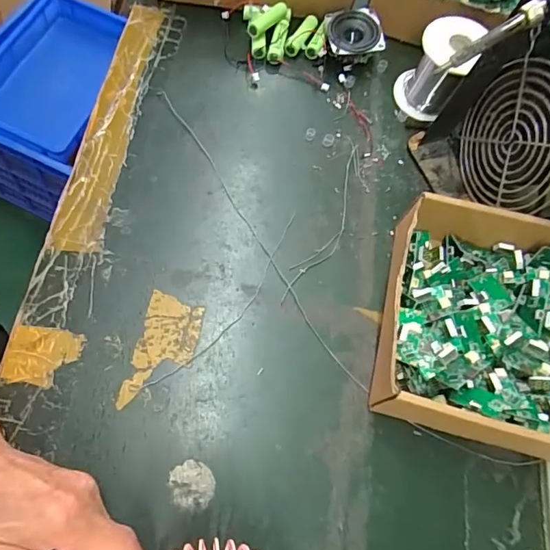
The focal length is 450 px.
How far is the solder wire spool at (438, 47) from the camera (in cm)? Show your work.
Opposite edges: (466, 17), (407, 120)
Physical size ≈ 10.9 cm
Size in pixels = sqrt((466 - 407)^2 + (120 - 17)^2) = 119 px
Depth = focal length * physical size / size in pixels = 450 * 10.9 / 119 = 41.2 cm
